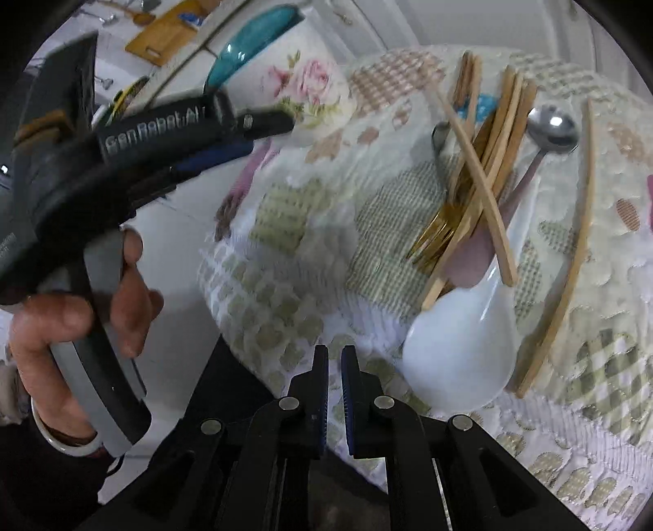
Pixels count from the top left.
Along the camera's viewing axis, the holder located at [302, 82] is 15.0 cm out.
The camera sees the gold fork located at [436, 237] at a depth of 12.3 cm.
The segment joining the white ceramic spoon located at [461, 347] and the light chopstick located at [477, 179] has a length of 9.0 cm.
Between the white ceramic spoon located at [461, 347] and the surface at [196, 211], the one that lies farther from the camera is the surface at [196, 211].
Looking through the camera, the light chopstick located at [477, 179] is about 11.2 cm away.
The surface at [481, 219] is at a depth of 11.2 cm.
